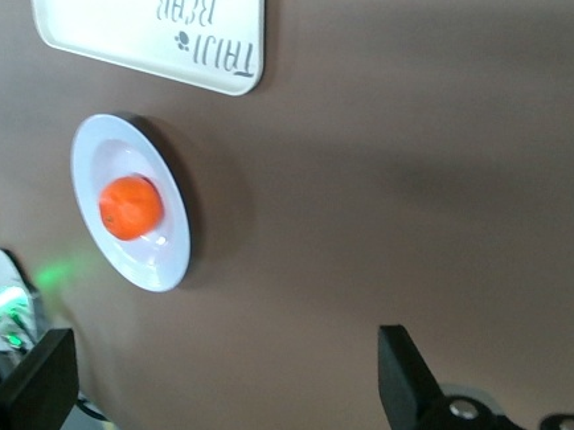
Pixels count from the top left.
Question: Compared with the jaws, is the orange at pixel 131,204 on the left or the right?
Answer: Left.

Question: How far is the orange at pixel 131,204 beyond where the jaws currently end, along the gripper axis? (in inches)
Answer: 15.8 in.

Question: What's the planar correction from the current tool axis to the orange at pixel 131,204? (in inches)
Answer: 5.1 in to the left; 2.0 in down.

